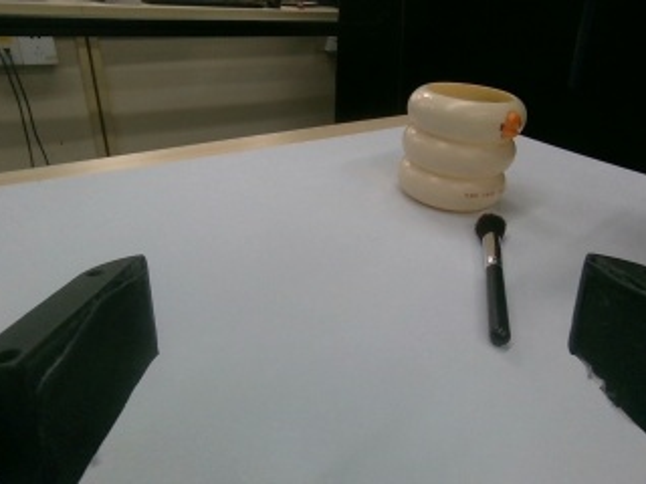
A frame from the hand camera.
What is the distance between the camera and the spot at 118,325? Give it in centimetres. 7.5
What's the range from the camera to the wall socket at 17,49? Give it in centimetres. 116.6
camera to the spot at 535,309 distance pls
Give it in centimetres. 28.7
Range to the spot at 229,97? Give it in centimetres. 162.0
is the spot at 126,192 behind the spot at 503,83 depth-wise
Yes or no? No.
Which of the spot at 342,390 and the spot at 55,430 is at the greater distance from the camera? spot at 342,390
